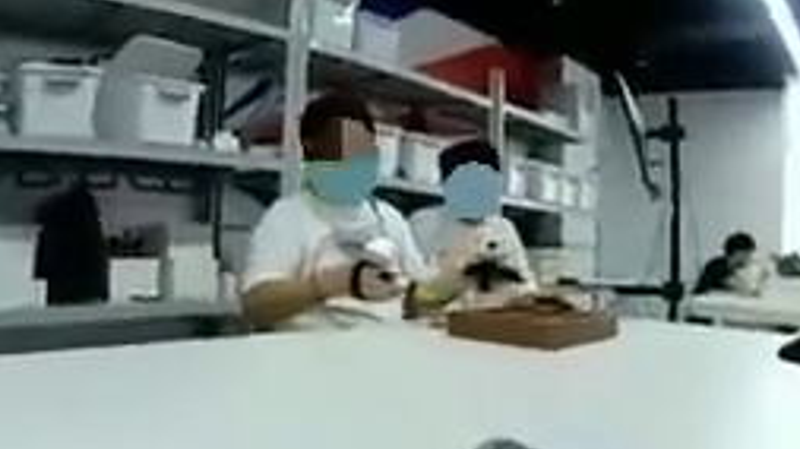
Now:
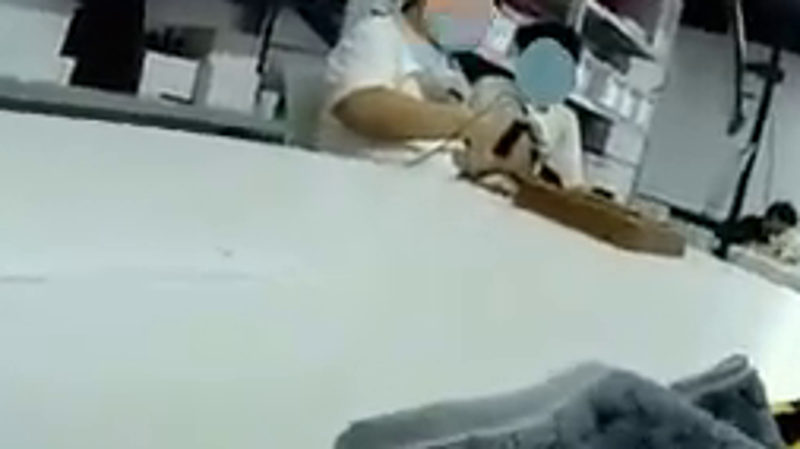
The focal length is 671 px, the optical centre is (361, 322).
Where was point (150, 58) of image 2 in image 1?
[114, 265]
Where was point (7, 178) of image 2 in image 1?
[19, 422]
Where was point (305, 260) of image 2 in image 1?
[237, 445]
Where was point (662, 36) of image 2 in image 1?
[586, 116]
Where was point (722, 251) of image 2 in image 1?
[673, 310]
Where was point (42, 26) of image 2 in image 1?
[11, 254]
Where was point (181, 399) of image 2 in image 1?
out of view
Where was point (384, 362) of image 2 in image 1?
out of view
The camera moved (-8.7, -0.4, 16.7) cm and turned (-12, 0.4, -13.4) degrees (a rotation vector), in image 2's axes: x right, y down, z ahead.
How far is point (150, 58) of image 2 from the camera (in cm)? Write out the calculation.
Same point in image 1: (114, 265)
Lens distortion: too large to triangulate
Depth by eye: about 220.8 cm
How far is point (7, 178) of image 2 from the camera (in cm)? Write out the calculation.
Same point in image 1: (19, 422)
Lens distortion: too large to triangulate
Depth by eye: about 43.6 cm
